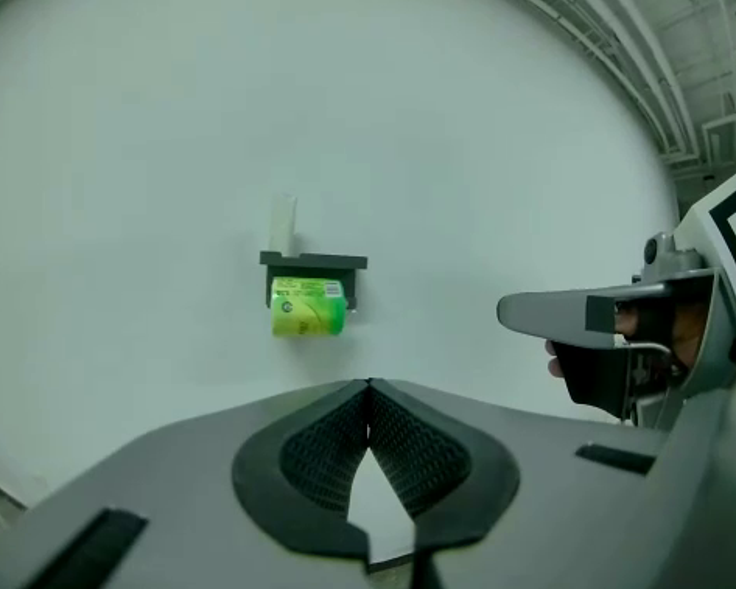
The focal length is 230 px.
- Need depth of the roll at 305,308 from the camera. Roughly is fine.
- Approximately 32 centimeters.
- Distance, the spot at pixel 380,165 to the roll at 305,308? Roughly is fine.
- Approximately 33 centimeters.
- Can you tell me whether the spot at pixel 218,246 or the spot at pixel 399,336 is closer to the camera?
- The spot at pixel 218,246.
- Compute the depth of the spot at pixel 353,370 in camera coordinates. Roughly is fine.
- Approximately 48 centimeters.
- Check whether the spot at pixel 380,165 lies at a greater depth than the spot at pixel 360,393.
- Yes.
- Roughly how much farther back than the spot at pixel 364,331 is the spot at pixel 556,89? Roughly is fine.
- Approximately 11 centimeters.
- Give the 3D distance separating the spot at pixel 364,331 and the spot at pixel 353,370. Roughly is fine.
- Approximately 8 centimeters.
